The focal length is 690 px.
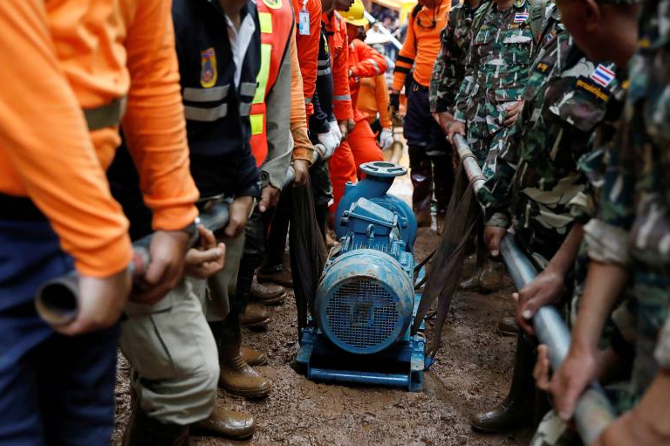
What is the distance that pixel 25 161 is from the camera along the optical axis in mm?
1344

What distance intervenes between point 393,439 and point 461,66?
12.8ft

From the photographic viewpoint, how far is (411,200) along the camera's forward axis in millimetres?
8994

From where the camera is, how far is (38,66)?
1318mm

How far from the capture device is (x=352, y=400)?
396 centimetres

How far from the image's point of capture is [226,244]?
3.00m

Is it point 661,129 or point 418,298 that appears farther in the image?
point 418,298

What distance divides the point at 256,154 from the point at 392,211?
1958 mm

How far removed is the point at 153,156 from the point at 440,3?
6362 millimetres

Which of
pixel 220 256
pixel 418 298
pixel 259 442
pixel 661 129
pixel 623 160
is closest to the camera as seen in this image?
pixel 661 129

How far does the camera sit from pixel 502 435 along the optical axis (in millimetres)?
3604

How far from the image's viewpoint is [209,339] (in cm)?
231

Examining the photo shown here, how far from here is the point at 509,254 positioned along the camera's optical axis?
2.78 metres

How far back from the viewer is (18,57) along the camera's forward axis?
130 centimetres

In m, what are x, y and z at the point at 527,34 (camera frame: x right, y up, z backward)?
(1.42, 1.39, -5.14)

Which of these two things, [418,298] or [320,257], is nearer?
[320,257]

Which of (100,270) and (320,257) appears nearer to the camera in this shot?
(100,270)

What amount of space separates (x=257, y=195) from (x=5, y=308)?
1.59m

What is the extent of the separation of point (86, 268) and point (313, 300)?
275 centimetres

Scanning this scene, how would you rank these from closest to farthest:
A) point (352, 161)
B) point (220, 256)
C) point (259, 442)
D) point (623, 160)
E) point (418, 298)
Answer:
point (623, 160)
point (220, 256)
point (259, 442)
point (418, 298)
point (352, 161)

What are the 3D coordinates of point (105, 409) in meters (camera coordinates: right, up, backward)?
(-0.59, -0.48, -1.78)

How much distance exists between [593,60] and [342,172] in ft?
16.4

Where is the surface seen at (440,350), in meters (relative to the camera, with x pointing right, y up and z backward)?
(0.71, -0.87, -4.70)
